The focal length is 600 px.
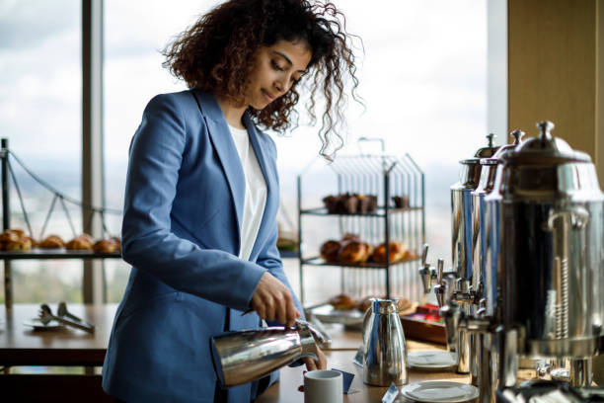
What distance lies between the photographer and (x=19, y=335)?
2.34m

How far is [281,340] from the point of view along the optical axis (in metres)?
1.11

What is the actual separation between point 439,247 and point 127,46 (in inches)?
88.8

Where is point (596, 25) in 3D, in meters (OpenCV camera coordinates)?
(1.26, -0.75, 2.56)

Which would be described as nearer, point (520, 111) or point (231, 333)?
point (231, 333)

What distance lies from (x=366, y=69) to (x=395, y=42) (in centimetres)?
22

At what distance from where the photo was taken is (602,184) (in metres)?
2.58

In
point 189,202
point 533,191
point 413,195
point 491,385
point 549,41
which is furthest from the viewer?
point 413,195

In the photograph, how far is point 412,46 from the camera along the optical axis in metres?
3.37

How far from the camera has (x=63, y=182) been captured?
3.62 m

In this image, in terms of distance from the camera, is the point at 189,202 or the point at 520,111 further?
the point at 520,111

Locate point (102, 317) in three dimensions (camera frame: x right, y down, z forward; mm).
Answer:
(-893, 518, 2680)

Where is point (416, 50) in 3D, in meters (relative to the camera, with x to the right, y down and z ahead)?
(0.65, -0.85, 3.37)

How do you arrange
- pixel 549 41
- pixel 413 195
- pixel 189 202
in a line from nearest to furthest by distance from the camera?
pixel 189 202 → pixel 549 41 → pixel 413 195

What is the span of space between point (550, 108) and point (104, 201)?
2.54 metres

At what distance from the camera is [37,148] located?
363 cm

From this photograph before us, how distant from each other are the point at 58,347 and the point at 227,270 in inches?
52.2

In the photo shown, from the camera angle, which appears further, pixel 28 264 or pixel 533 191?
pixel 28 264

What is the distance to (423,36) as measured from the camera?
337cm

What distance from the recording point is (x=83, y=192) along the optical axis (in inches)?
139

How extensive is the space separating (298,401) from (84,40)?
2933mm

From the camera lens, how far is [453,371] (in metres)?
1.53

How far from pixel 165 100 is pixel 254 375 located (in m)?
0.63
